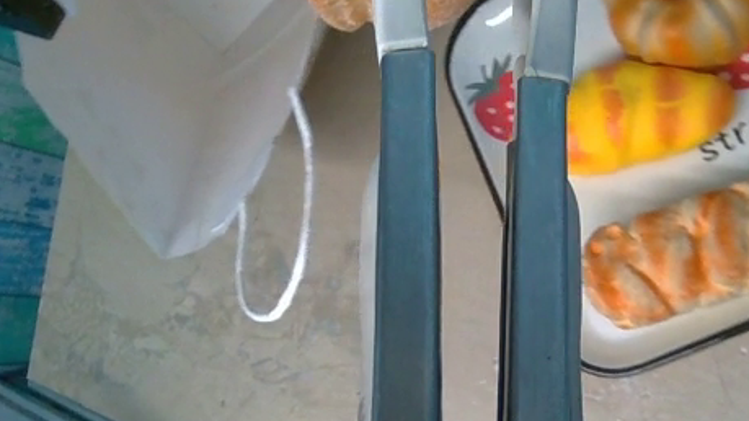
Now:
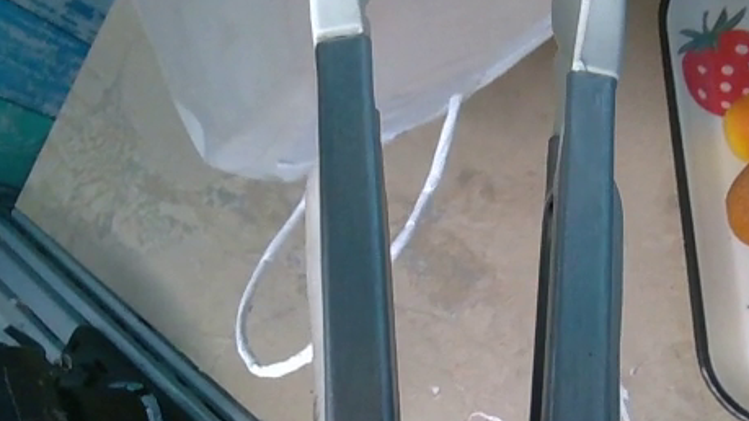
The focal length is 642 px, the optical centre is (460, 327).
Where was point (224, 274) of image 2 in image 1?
[196, 382]
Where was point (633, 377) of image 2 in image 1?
hidden
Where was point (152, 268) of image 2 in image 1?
[142, 394]
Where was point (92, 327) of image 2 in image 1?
out of view
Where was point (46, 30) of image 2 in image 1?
[16, 229]
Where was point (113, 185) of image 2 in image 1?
[96, 337]
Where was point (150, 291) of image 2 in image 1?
[145, 413]
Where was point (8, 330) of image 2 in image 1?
out of view
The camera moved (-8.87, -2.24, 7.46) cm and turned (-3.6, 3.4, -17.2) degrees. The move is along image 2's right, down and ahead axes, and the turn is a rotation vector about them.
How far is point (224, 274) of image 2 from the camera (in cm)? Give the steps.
In image 1: (196, 382)
Lens distortion: small
Corrected for the turn = (196, 382) rotated by (3.6, -3.4, 17.2) degrees = (152, 255)
Parallax in x = 152 - 224 = -72 px
Pixels from centre = 152 - 460 = -308 px
Depth = (focal length * move right - pixels from centre * move ahead) / parallax = (642 * (-8.87) - (-308) * 7.46) / (-72) = (-5694.54 - (-2297.68)) / (-72) = -3396.86 / (-72) = 47.2 cm
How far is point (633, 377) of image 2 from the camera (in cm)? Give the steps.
In image 1: hidden, so can't triangulate
Depth by eye: about 34.8 cm
